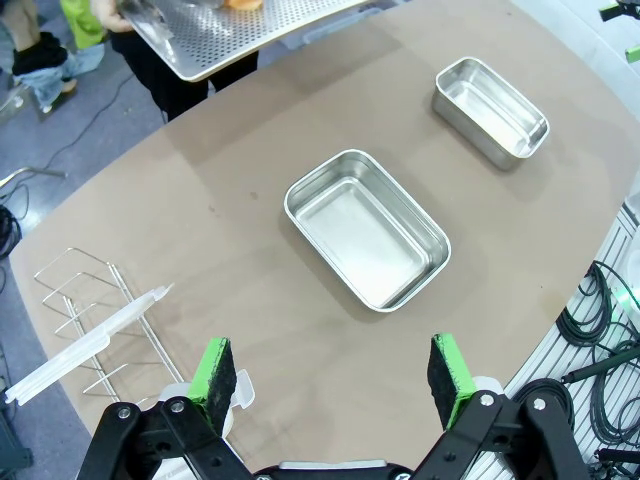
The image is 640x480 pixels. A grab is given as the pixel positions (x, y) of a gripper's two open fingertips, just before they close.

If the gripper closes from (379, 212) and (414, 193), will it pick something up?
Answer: Yes

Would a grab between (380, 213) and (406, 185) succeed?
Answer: Yes

